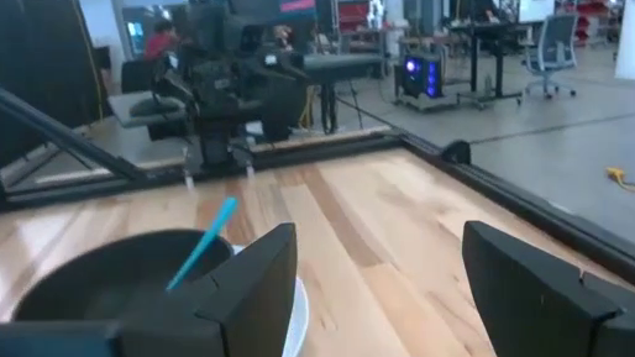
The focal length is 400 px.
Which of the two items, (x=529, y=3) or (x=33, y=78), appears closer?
(x=33, y=78)

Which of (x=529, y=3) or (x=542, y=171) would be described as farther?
(x=529, y=3)

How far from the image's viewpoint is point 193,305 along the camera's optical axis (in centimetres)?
6.4

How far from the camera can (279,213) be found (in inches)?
22.79

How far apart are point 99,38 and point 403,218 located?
4978 millimetres

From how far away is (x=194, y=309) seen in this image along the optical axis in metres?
0.063

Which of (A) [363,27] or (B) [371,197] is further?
(A) [363,27]

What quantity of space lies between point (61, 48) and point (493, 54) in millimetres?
4457

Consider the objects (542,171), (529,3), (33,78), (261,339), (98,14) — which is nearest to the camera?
(261,339)

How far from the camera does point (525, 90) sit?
4698 millimetres

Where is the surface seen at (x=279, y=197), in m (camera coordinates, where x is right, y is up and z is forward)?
(-0.058, -0.029, 0.638)

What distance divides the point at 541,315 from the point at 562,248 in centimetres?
41.8

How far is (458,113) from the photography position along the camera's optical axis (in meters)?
4.409

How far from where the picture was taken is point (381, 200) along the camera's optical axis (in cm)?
58.4

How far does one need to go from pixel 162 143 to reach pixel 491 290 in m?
1.035

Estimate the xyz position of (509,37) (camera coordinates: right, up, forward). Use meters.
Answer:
(2.192, 1.605, 4.398)

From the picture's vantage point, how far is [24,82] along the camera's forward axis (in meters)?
3.465

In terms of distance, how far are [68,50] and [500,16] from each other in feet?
14.404

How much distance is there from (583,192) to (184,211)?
2.575 m

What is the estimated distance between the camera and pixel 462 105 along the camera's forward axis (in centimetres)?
469.8

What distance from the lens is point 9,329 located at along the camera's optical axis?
3.8cm

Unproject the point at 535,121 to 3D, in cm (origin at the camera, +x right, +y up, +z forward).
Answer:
(215.8, 56.2, 382.2)

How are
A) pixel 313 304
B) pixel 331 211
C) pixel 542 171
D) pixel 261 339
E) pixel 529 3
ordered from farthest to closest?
pixel 529 3 > pixel 542 171 > pixel 331 211 > pixel 313 304 > pixel 261 339
